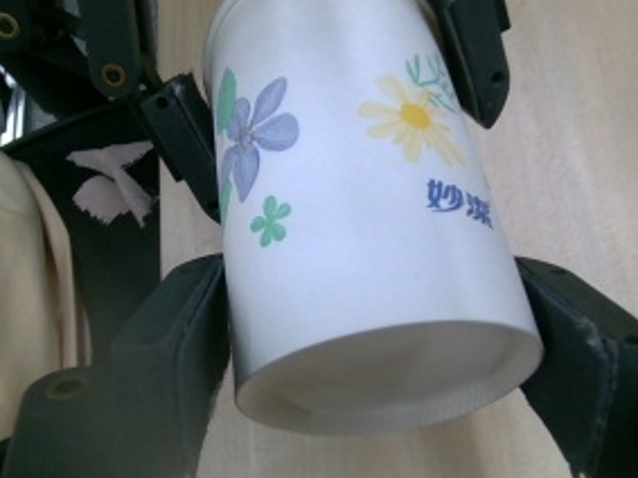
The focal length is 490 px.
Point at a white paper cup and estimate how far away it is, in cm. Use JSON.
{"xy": [386, 332], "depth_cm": 6.0}
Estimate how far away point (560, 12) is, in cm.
17.3
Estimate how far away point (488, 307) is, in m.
0.064
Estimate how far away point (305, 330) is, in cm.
6.1
